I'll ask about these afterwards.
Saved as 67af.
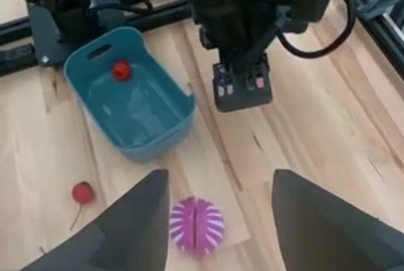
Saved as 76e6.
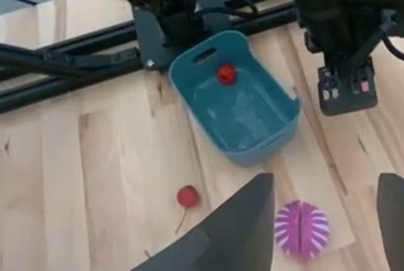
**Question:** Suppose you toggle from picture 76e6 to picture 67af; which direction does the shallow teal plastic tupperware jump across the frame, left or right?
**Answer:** left

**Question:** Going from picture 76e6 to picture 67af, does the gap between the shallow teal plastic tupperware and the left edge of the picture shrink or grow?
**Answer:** shrink

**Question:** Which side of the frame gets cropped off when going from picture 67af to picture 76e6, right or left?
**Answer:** right

